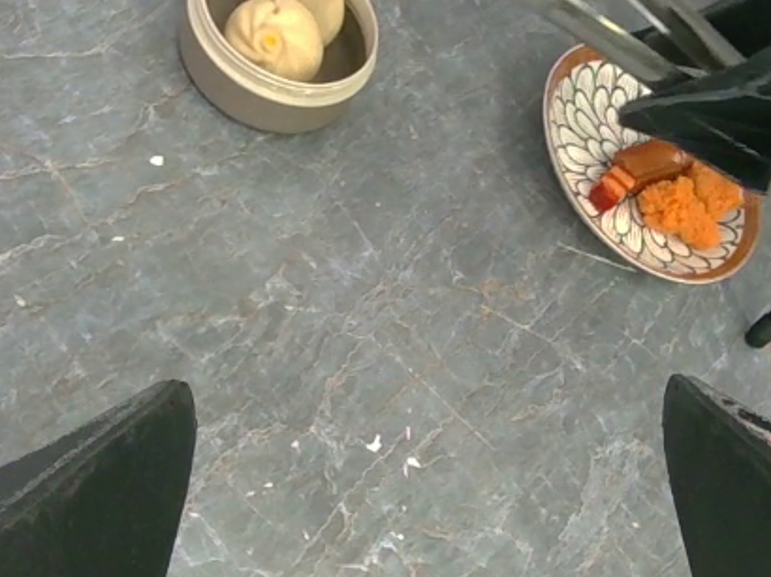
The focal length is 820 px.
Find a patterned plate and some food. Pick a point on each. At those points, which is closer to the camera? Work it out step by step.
Patterned plate: at (591, 87), depth ≈ 63.5 cm
Food: at (271, 29), depth ≈ 47.0 cm
Compare the depths: 47.0 < 63.5
Answer: food
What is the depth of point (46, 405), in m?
0.388
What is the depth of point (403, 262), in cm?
51.3
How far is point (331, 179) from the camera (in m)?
0.512
